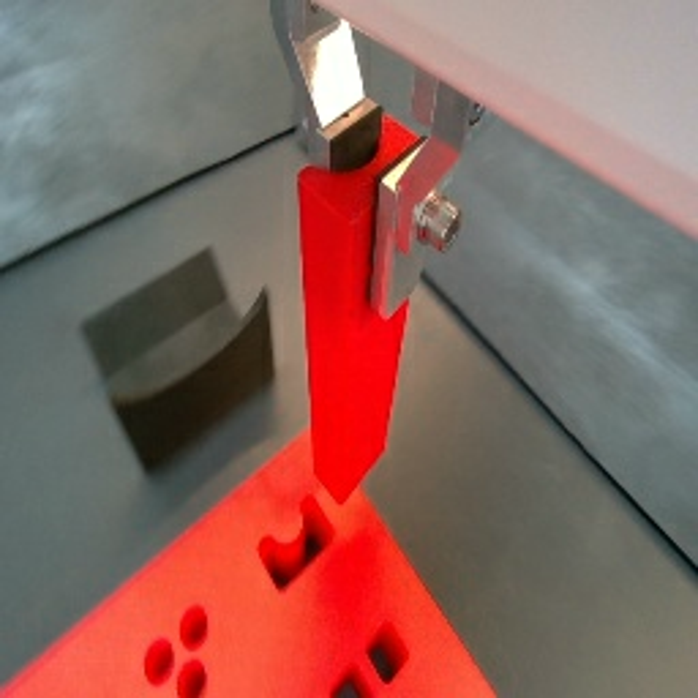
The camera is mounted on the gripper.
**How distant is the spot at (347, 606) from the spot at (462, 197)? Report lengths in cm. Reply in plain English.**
approx 30.7 centimeters

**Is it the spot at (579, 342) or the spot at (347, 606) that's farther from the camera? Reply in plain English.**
the spot at (579, 342)

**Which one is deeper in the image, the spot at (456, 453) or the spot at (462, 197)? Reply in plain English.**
It's the spot at (462, 197).

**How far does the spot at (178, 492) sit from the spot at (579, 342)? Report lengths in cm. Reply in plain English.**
That's roughly 33.1 centimeters.

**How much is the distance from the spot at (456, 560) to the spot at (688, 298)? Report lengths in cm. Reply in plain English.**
Approximately 22.6 centimeters.

